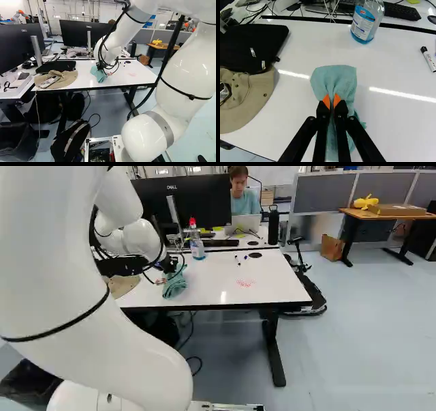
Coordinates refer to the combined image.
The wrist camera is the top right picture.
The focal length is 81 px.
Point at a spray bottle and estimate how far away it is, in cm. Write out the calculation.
Position in the image: (363, 22)
Opposite edges: (353, 17), (380, 22)
Size in pixels = sqrt((380 - 353)**2 + (22 - 17)**2) = 27 px
Actual size ~ 10.4 cm
Depth = focal length * actual size / size in pixels = 81 * 10.4 / 27 = 31.2 cm
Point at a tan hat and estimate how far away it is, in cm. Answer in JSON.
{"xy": [251, 98], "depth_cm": 27.6}
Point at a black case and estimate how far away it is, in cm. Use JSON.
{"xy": [252, 45], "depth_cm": 31.5}
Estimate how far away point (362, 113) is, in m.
0.250
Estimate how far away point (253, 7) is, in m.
0.518
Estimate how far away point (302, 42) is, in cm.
37.6
